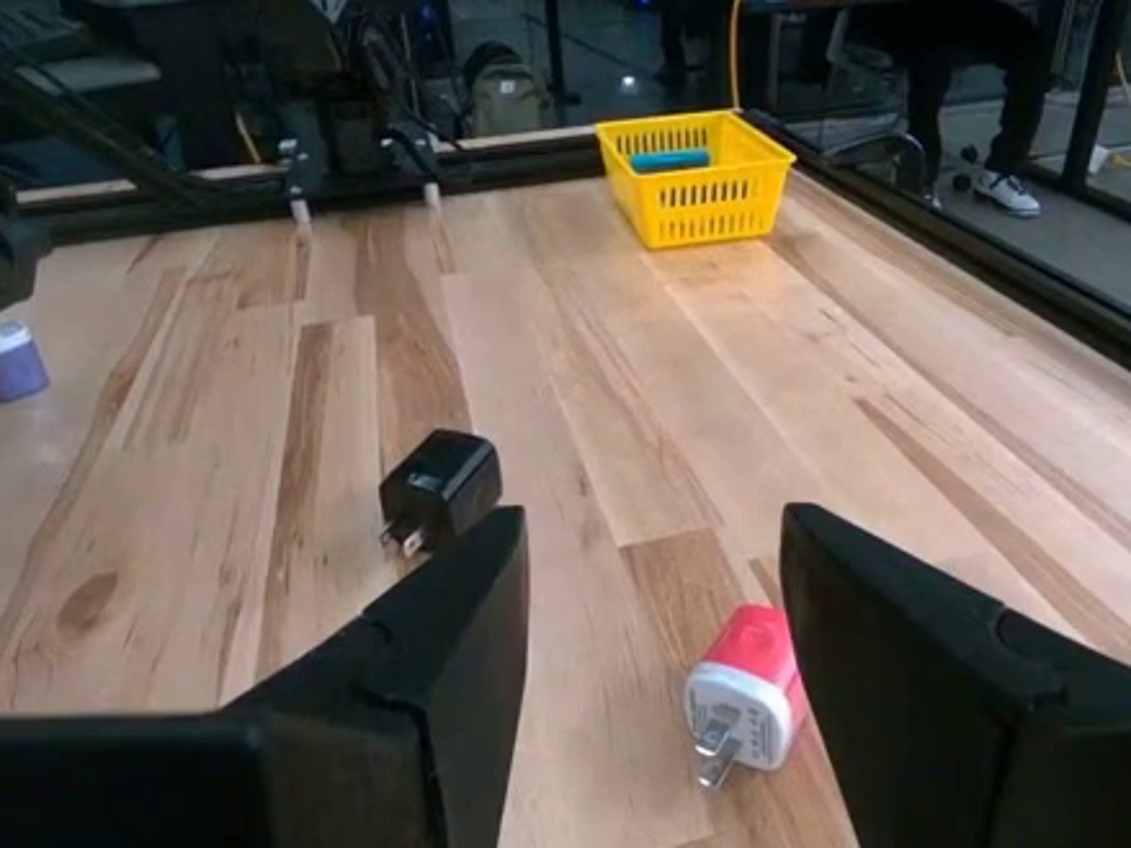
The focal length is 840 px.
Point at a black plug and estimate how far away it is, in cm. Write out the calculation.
Position in the image: (439, 491)
Endpoints: (388, 544), (488, 444)
Span in pixels = √((488 − 388)² + (544 − 444)²) = 141 px
Real span ≈ 5.5 cm
Depth = focal length × real span ÷ span in pixels = 840 × 5.5 ÷ 141 = 32.8 cm
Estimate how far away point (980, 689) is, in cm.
6.3
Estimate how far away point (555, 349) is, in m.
0.48
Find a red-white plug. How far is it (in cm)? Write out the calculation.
Position in the image: (743, 692)
Endpoints: (729, 620), (757, 766)
Span in pixels = √((757 − 729)² + (766 − 620)²) = 149 px
Real span ≈ 4.0 cm
Depth = focal length × real span ÷ span in pixels = 840 × 4.0 ÷ 149 = 22.6 cm
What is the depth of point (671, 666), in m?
0.27
